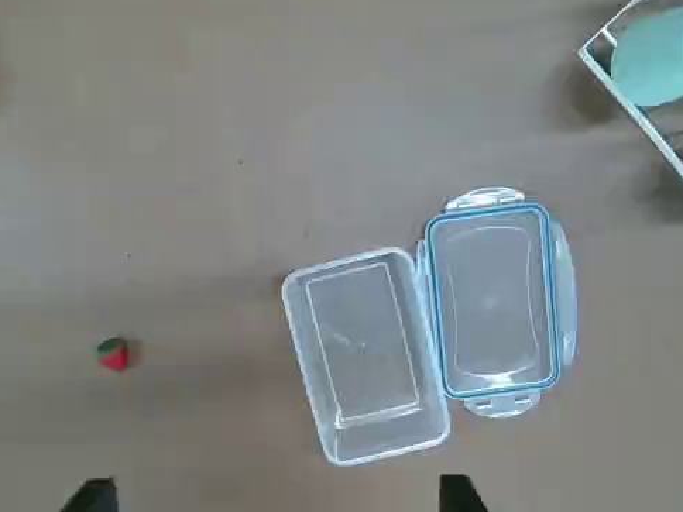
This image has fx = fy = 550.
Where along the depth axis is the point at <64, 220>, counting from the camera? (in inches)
22.3 inches
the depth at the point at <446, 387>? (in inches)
22.9 inches
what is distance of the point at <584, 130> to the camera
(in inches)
22.6 inches
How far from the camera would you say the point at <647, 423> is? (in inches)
23.8 inches
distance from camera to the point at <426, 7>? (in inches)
22.0 inches
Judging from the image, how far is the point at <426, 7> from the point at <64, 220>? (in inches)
17.0 inches
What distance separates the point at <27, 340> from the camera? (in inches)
22.8 inches
